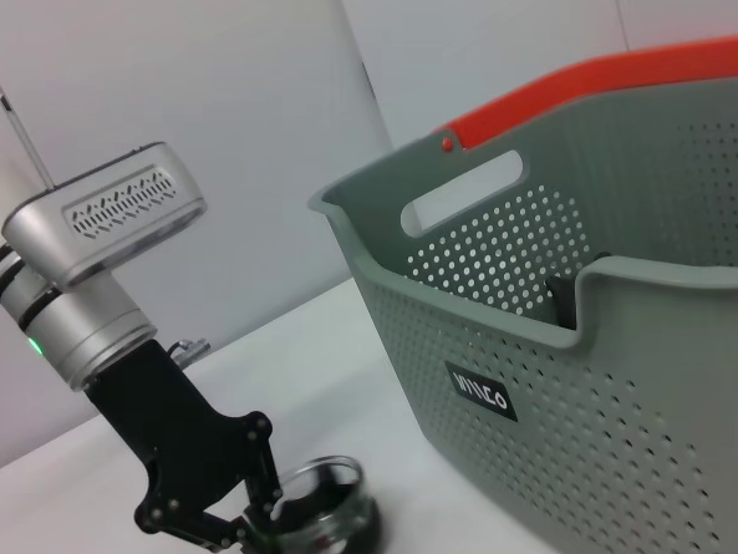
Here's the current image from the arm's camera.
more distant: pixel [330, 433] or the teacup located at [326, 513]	Pixel [330, 433].
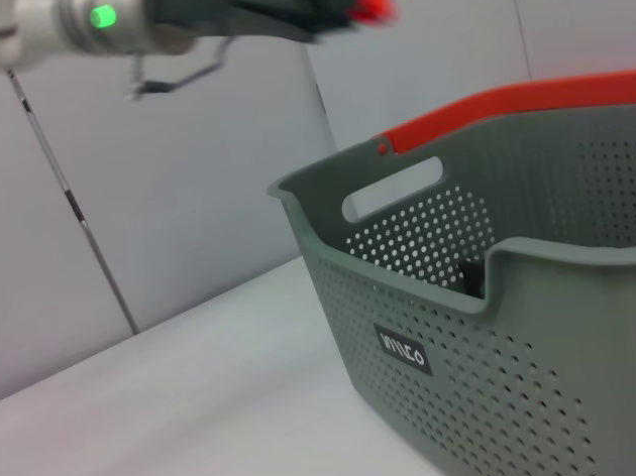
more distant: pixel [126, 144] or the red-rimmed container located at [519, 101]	Pixel [126, 144].
